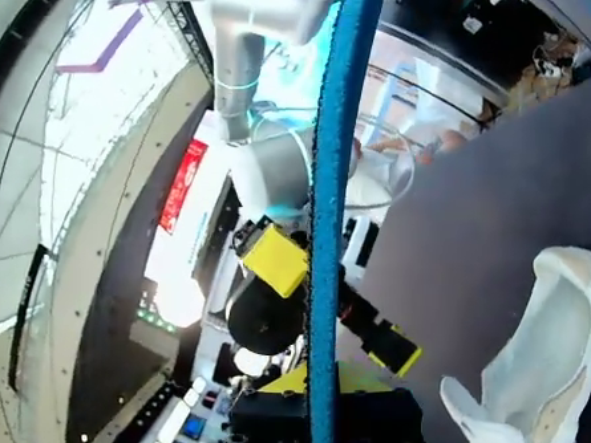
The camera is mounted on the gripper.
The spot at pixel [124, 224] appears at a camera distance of 557.4 centimeters.
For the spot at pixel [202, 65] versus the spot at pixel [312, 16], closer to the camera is the spot at pixel [312, 16].
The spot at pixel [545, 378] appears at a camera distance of 11.3 centimeters.
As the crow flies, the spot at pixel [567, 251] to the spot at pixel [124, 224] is 682.6 centimeters.
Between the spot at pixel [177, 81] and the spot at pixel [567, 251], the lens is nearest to the spot at pixel [567, 251].
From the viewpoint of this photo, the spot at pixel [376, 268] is 89.9 centimeters away.
